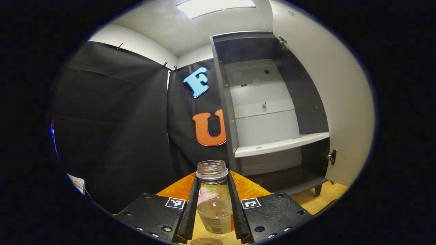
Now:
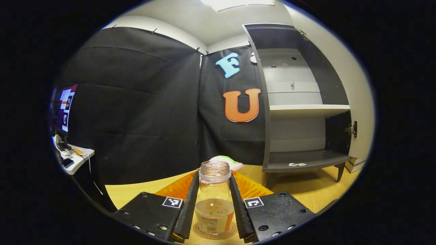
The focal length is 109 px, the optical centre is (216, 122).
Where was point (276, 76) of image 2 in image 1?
[245, 96]
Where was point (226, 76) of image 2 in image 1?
[194, 95]
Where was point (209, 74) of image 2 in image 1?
[177, 93]
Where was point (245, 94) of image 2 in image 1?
[215, 115]
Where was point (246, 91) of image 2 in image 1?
[216, 112]
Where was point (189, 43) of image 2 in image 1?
[156, 57]
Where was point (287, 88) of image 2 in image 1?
[258, 111]
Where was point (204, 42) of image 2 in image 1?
[174, 53]
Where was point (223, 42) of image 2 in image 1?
[194, 52]
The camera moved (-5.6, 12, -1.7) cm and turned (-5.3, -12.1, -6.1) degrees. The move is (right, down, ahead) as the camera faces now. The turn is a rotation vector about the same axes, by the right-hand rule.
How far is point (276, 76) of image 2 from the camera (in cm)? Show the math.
Match in image 1: (245, 96)
Lens distortion: too large to triangulate
Depth ~ 49.3 cm
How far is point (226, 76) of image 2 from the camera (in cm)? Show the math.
Match in image 1: (194, 95)
Lens distortion: too large to triangulate
Depth ~ 88.0 cm
